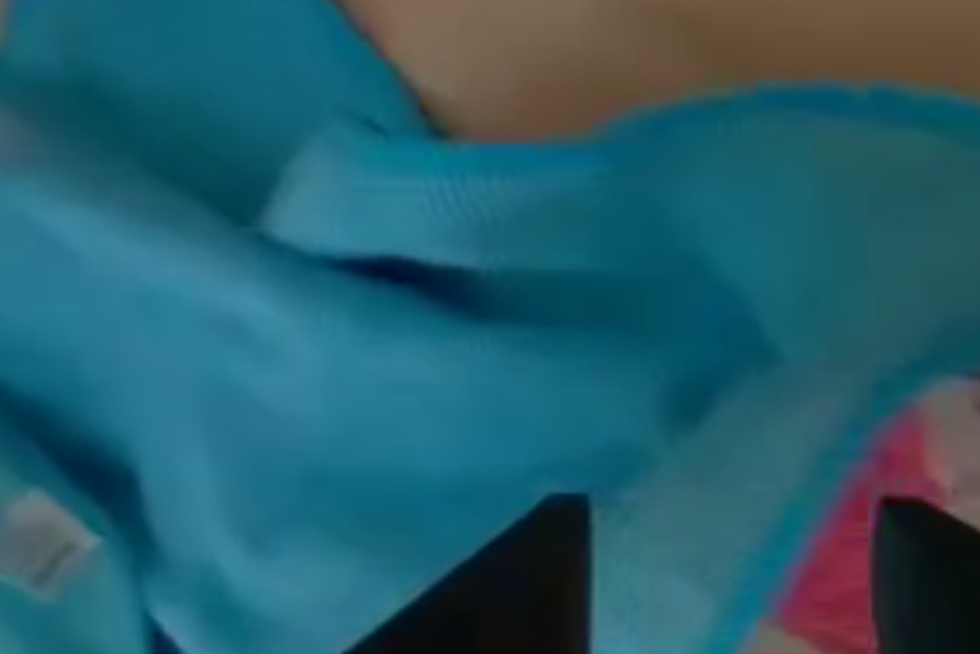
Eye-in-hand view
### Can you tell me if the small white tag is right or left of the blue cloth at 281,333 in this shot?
left

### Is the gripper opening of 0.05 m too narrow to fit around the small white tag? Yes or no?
no

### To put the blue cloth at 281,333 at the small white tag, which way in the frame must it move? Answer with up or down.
down

